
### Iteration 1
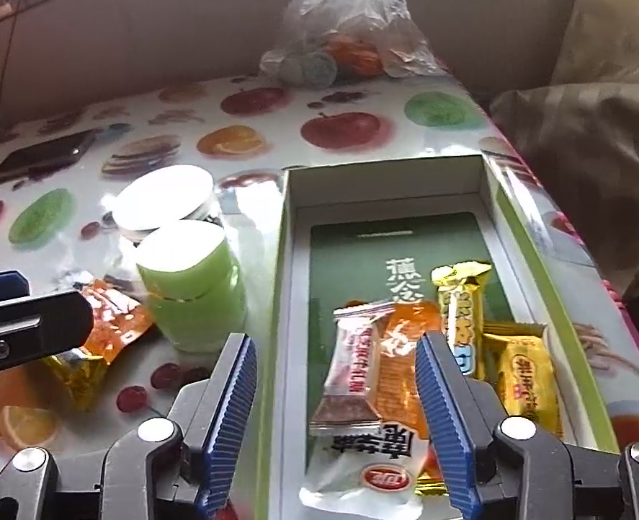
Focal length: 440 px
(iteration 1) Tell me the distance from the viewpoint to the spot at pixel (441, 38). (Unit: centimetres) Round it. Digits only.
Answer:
61
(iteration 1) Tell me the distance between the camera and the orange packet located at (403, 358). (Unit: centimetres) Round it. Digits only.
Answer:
22

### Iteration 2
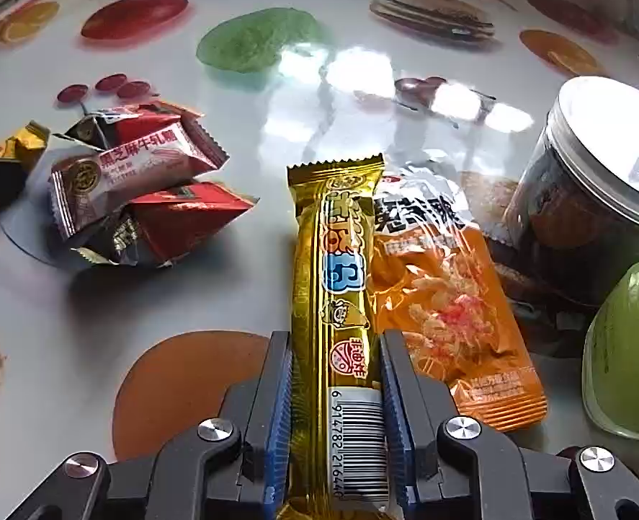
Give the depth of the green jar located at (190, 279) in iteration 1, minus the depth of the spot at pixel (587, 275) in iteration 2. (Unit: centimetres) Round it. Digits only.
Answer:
7

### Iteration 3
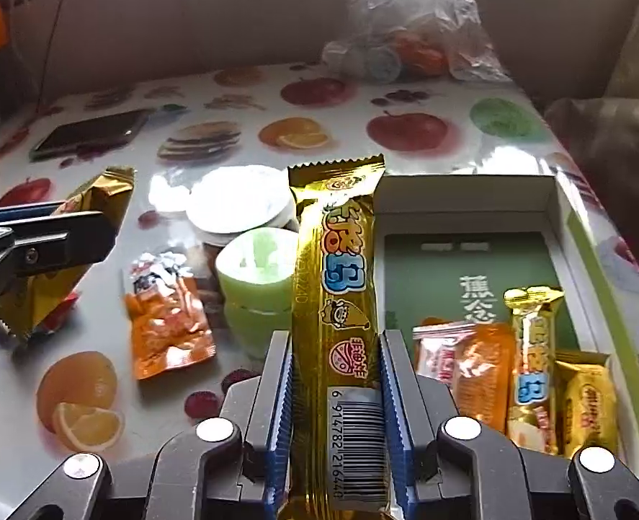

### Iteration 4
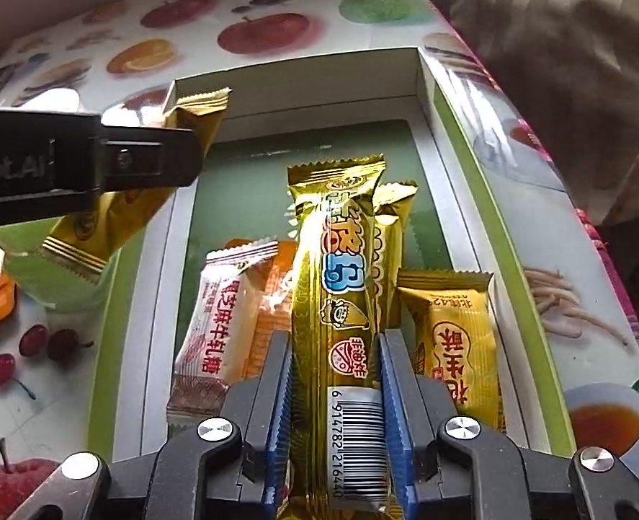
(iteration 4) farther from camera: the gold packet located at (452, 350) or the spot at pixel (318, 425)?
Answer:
gold packet located at (452, 350)

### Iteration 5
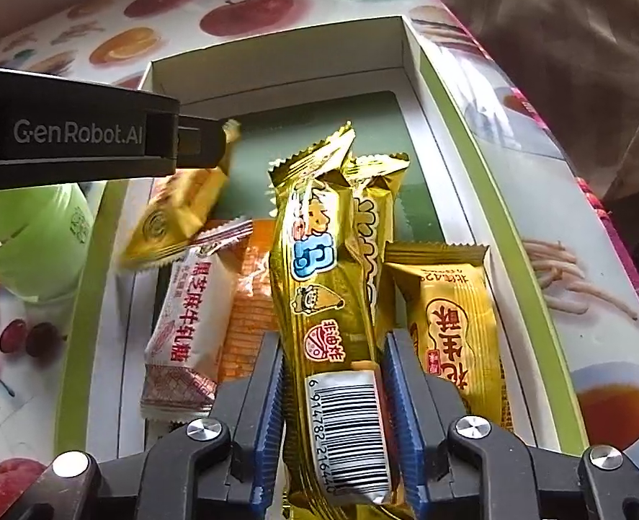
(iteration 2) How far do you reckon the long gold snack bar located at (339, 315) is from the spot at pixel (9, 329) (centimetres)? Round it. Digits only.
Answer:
12
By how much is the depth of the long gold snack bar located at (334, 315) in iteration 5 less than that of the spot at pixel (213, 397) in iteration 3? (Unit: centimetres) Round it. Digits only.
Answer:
13

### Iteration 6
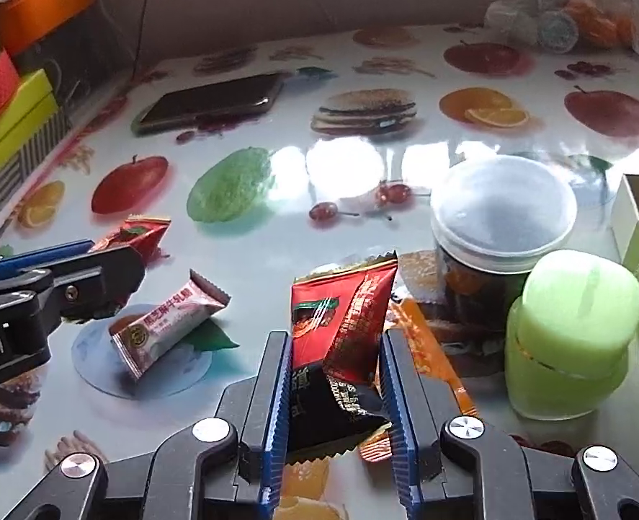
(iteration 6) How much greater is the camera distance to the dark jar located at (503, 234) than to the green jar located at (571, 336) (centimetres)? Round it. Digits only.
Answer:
4
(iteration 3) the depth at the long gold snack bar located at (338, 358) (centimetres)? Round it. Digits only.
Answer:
11
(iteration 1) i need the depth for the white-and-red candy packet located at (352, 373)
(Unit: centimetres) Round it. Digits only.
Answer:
20
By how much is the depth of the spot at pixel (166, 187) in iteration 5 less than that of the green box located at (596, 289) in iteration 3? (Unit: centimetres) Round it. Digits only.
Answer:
6
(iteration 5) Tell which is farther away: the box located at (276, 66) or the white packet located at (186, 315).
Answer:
box
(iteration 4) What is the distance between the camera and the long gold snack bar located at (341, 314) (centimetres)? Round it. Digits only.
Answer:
11
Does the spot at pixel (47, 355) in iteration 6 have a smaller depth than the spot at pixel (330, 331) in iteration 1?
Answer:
yes
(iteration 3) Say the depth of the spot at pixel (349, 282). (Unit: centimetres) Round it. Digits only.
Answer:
12
